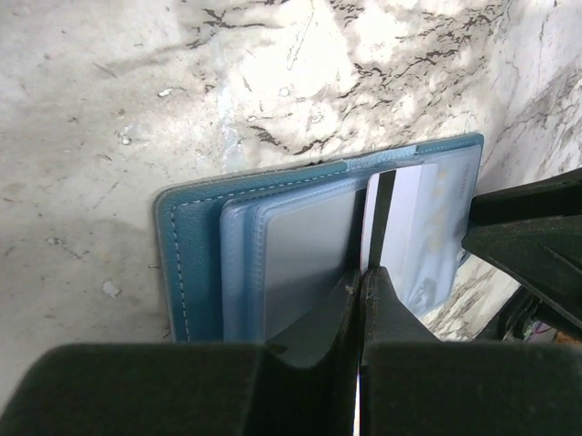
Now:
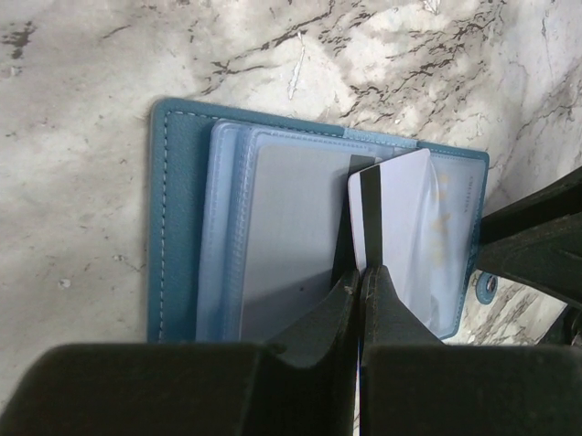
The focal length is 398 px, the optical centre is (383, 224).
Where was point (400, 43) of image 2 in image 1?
[412, 23]
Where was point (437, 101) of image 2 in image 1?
[435, 93]
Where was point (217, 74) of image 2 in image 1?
[208, 25]
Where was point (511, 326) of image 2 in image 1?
[456, 322]
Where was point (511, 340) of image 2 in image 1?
[454, 334]
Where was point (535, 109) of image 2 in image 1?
[518, 113]
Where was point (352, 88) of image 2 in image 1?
[356, 66]
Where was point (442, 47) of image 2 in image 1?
[450, 35]
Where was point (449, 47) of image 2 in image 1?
[457, 36]
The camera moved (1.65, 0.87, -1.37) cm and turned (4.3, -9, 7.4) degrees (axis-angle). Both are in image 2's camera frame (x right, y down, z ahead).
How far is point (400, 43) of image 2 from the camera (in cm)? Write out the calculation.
Match in image 1: (412, 23)
Lens distortion: small
With the camera's turn undone = (412, 23) rotated by (-4.3, 9, -7.4) degrees = (450, 50)
Disparity in x = 450 - 400 = 50 px
Pixels from centre = 450 - 383 = 67 px
Depth = (focal length × move right - pixels from centre × move ahead) / disparity = (398 × 1.65 - 67 × (-1.37)) / 50 = (656.7 - (-91.79)) / 50 = 748.49 / 50 = 15.0 cm
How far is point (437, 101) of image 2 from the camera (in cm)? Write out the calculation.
Match in image 1: (435, 93)
Lens distortion: small
With the camera's turn undone = (435, 93) rotated by (-4.3, 9, -7.4) degrees = (483, 112)
Disparity in x = 483 - 437 = 46 px
Pixels from centre = 483 - 383 = 100 px
Depth = (focal length × move right - pixels from centre × move ahead) / disparity = (398 × 1.65 - 100 × (-1.37)) / 46 = (656.7 - (-137)) / 46 = 793.7 / 46 = 17.3 cm
